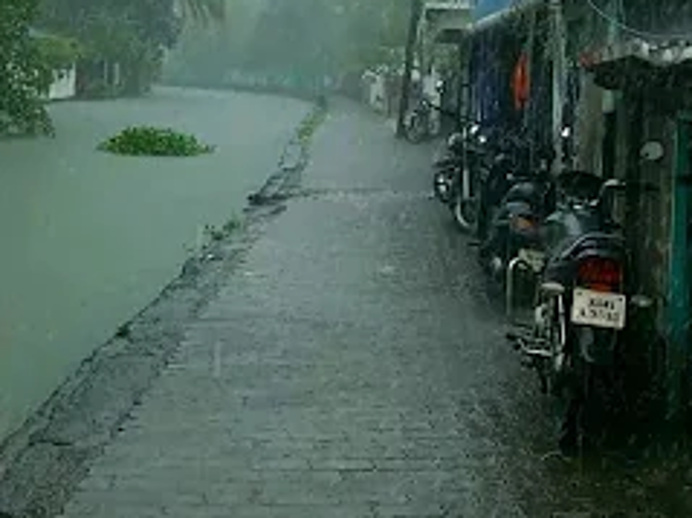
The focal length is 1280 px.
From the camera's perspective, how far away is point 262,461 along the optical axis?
6635 millimetres

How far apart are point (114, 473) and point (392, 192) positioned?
14.6m

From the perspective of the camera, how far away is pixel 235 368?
8.68 meters

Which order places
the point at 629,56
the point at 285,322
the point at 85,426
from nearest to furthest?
the point at 629,56 → the point at 85,426 → the point at 285,322

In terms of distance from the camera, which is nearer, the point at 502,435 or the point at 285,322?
the point at 502,435

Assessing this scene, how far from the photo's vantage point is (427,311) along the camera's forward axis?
10.8m

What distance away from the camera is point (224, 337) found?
9.72 meters

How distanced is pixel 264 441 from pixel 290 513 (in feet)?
3.90

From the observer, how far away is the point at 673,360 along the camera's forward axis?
7.08 metres

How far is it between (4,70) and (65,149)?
229 cm

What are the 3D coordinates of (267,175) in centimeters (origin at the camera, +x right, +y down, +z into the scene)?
(-152, -167, 2534)

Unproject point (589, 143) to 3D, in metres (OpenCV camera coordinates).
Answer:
(2.10, -1.00, 10.92)

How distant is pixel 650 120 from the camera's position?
795cm

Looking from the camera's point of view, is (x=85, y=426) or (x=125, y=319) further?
(x=125, y=319)

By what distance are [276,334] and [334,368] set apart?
1237mm

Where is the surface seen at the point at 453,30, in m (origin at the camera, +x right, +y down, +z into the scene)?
(1.66, -3.53, 19.50)

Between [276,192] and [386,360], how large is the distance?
39.7 ft

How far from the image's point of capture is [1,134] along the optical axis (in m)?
32.3

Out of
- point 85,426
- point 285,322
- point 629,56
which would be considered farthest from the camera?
point 285,322

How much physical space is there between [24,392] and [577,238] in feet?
12.5

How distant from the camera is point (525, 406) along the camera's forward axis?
7725 millimetres

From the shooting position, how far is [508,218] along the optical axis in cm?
1043
